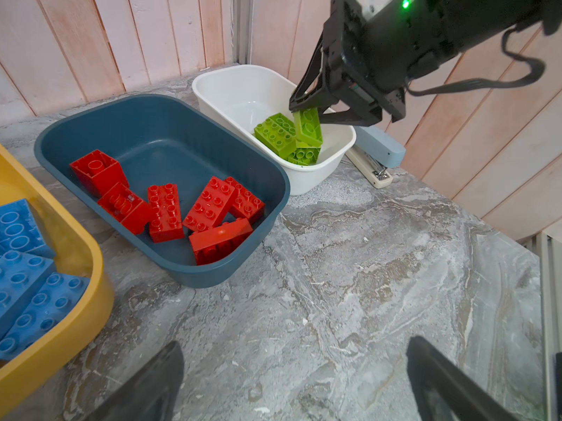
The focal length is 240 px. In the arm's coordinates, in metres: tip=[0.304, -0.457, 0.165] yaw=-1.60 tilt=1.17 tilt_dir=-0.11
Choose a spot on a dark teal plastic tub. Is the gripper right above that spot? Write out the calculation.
Dark teal plastic tub: pixel (167, 144)
Going straight down, the gripper lands at: (261, 395)
Gap right in the picture ≈ -0.165 m
Gap up in the picture ≈ 0.284 m
Picture right, in the arm's axes = (cos(yaw), sin(yaw)) = (cos(-1.60), sin(-1.60)) = (-0.029, -1.000)
Picture up, in the arm's axes = (-sin(yaw), cos(yaw)) = (1.000, -0.029)
Move = gap right · picture right + gap up · picture up = -0.165 · (-0.029, -1.000) + 0.284 · (1.000, -0.029) = (0.289, 0.157) m
Target = tip + move = (0.304, -0.457) + (0.289, 0.157) = (0.593, -0.300) m
Length of the move = √(0.289² + 0.157²) = 0.329 m
Lined up (within 0.02 m)? 0.329 ≥ 0.02, so no
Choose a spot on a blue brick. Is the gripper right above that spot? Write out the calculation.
Blue brick: pixel (15, 228)
Going straight down, the gripper lands at: (261, 395)
Gap right in the picture ≈ -0.241 m
Gap up in the picture ≈ 0.114 m
Picture right, in the arm's axes = (cos(yaw), sin(yaw)) = (cos(-1.60), sin(-1.60)) = (-0.029, -1.000)
Picture up, in the arm's axes = (-sin(yaw), cos(yaw)) = (1.000, -0.029)
Move = gap right · picture right + gap up · picture up = -0.241 · (-0.029, -1.000) + 0.114 · (1.000, -0.029) = (0.121, 0.238) m
Target = tip + move = (0.304, -0.457) + (0.121, 0.238) = (0.425, -0.219) m
Length of the move = √(0.121² + 0.238²) = 0.267 m
Lined up (within 0.02 m)? 0.267 ≥ 0.02, so no
